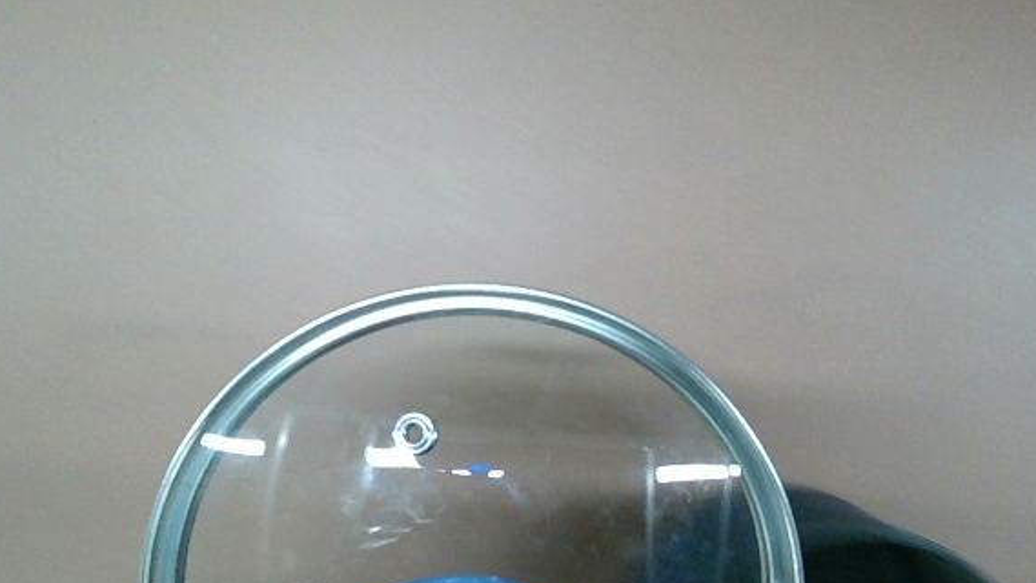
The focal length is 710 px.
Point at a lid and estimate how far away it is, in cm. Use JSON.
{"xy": [510, 394], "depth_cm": 32.0}
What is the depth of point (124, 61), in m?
0.343
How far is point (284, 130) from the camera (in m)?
0.347
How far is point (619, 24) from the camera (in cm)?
34.4
